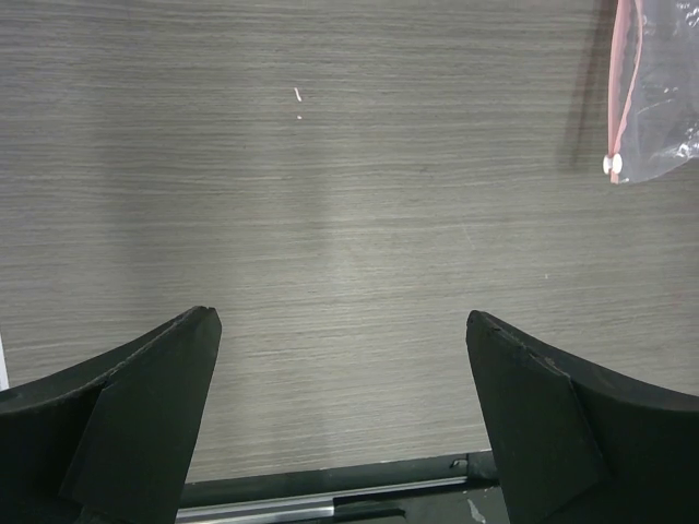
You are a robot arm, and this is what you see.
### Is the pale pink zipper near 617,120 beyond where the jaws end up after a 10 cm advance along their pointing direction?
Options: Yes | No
Yes

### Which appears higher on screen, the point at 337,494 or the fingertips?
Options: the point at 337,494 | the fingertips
the fingertips

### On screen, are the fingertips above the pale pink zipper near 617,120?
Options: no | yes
no

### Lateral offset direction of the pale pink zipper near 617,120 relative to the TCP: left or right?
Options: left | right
right

